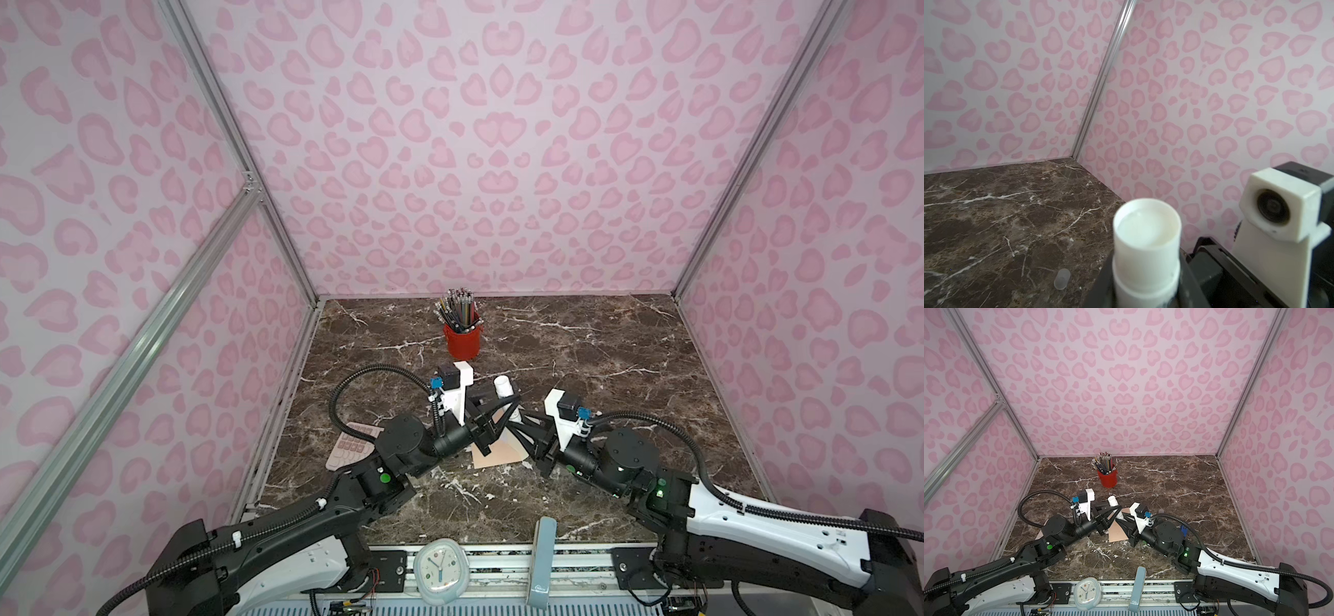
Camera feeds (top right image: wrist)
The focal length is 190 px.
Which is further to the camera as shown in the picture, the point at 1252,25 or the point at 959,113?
the point at 1252,25

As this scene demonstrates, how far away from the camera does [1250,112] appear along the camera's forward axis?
1.923ft

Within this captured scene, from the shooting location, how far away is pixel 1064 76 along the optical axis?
27.74 inches

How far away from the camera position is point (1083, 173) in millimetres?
812

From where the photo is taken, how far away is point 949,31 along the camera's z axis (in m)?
0.438

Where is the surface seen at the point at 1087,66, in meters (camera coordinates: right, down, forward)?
(-0.161, -0.328, 0.759)

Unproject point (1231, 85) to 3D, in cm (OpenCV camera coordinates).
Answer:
(35.2, -21.7, 60.8)

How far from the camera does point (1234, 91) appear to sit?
606 mm

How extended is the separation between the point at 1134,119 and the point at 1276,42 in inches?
21.15

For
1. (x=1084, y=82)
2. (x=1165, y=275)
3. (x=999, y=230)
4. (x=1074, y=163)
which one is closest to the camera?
(x=1165, y=275)

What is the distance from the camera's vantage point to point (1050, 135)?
78.2 centimetres

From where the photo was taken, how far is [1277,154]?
55.7 cm

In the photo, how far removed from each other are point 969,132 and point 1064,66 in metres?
0.342

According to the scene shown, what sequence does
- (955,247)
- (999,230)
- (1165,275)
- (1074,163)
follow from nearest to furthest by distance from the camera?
(1165,275)
(955,247)
(999,230)
(1074,163)

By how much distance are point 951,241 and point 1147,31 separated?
2.678 feet

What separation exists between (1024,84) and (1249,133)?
735 mm

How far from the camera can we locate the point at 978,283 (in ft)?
1.137

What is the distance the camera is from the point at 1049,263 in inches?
16.74

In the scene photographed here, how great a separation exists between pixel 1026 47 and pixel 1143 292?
2.206 ft

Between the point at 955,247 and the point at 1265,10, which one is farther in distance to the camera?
the point at 1265,10

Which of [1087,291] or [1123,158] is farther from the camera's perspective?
[1123,158]

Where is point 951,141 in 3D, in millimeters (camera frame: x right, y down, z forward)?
(-466, -33, 535)

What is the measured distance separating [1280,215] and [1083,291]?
0.420 m
